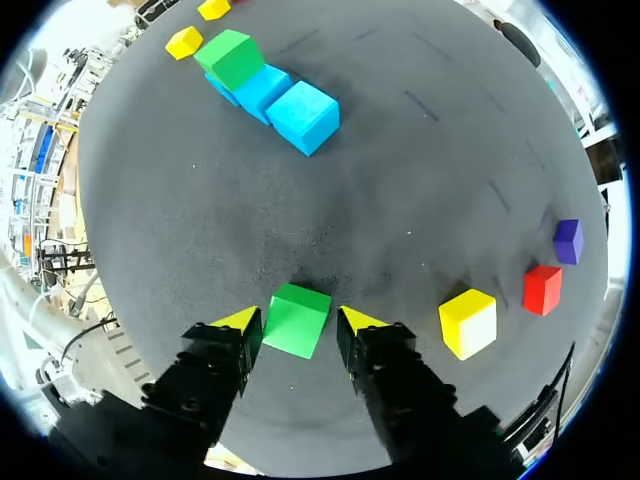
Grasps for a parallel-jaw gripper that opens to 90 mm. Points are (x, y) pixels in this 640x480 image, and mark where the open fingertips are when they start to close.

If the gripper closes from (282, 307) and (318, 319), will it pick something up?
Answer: No

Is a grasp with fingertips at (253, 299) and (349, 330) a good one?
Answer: Yes

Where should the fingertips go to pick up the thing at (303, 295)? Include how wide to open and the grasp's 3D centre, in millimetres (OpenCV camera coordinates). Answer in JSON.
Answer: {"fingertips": [[261, 299], [341, 325]], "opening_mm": 52, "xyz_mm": [-3, 49, 122]}

